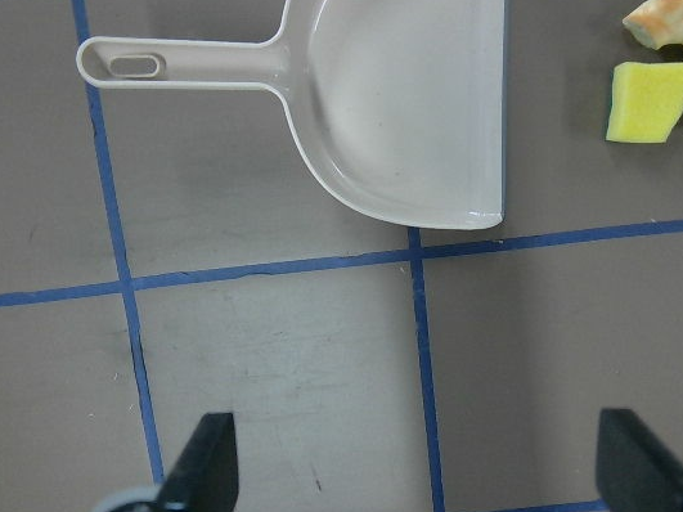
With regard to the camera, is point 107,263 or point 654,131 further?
point 107,263

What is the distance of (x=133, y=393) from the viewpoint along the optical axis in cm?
51.4

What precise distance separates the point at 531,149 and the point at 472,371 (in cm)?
18.6

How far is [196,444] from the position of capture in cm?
12.4

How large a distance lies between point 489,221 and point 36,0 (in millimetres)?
386

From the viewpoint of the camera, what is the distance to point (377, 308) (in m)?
0.493

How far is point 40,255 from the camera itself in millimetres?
503

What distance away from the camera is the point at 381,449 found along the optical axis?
0.509 m

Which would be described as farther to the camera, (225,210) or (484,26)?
(225,210)

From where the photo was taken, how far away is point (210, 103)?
47.9cm

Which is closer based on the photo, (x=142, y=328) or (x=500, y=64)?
(x=500, y=64)

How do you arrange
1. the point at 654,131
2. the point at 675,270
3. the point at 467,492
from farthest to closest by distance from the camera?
the point at 467,492 > the point at 675,270 > the point at 654,131

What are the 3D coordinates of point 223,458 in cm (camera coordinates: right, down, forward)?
(-2.6, 4.4, 13.1)

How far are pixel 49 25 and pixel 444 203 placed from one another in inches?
13.19

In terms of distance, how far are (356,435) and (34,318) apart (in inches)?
11.25

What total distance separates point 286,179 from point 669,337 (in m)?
0.340

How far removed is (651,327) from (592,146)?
157mm

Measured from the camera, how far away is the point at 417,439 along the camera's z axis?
50.6 cm

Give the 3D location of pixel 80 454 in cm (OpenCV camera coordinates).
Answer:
(-22.4, 17.1, 52.5)

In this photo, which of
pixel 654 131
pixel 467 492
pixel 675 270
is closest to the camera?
pixel 654 131

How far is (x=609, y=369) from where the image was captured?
0.489 metres

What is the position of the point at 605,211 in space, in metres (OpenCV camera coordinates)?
(0.211, -0.036, 0.472)

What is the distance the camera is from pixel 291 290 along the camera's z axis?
0.495 meters
